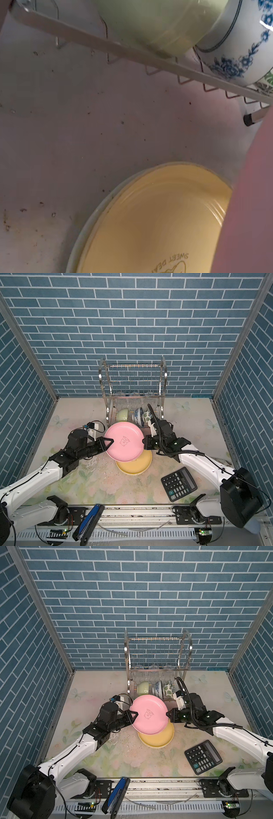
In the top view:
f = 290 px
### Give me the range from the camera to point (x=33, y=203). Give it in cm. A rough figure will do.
I'd say 23 centimeters.

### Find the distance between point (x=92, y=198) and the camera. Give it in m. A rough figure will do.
0.25 meters, roughly.

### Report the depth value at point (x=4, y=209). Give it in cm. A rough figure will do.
It's 22 centimeters away.

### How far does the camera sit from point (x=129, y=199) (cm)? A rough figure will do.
I'd estimate 23 centimeters.

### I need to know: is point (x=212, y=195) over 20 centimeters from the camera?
yes

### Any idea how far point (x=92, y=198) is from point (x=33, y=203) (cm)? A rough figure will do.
Somewhere around 4 centimeters.

